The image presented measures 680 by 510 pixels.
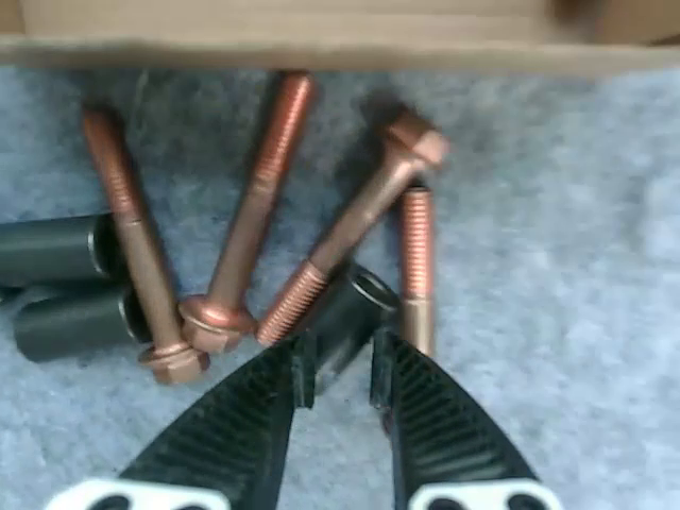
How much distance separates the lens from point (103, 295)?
129 mm

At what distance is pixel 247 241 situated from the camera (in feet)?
0.41

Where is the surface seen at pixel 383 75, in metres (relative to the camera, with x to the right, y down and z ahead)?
(0.008, -0.045, 0.120)

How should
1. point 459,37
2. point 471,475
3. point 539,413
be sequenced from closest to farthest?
point 471,475 < point 459,37 < point 539,413

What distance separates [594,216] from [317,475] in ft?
0.37

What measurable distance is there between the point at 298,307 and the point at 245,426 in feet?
0.14

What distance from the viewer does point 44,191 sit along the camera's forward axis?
0.14 meters

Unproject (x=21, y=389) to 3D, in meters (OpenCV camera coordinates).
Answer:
(-0.106, 0.043, 0.154)

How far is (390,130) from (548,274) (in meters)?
0.06

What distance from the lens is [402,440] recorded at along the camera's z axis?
88 millimetres

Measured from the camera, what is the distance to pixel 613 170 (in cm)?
12.0

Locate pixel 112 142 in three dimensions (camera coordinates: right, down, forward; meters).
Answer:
(-0.063, -0.029, 0.125)

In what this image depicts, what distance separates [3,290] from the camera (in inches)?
5.25

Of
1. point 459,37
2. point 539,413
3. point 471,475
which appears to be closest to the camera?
point 471,475

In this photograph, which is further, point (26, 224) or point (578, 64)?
point (26, 224)

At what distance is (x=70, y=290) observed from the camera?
0.14 metres

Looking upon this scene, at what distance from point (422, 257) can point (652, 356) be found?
71 millimetres

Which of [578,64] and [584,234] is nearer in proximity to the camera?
[578,64]

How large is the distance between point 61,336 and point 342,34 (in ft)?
0.35

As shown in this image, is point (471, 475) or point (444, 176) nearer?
point (471, 475)

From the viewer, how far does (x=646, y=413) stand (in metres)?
0.14

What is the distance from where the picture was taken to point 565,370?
136 millimetres
